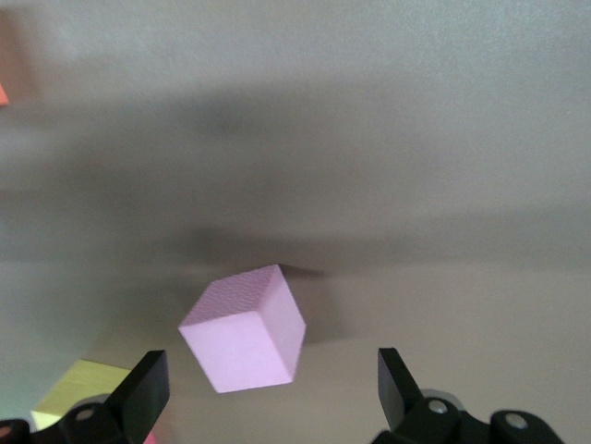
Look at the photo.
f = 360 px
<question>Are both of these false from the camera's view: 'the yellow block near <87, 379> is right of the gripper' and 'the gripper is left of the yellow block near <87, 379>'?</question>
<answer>yes</answer>
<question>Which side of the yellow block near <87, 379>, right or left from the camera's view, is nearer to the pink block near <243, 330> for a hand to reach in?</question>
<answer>right</answer>
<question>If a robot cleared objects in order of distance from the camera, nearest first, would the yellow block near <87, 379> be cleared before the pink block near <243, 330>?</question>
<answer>no</answer>
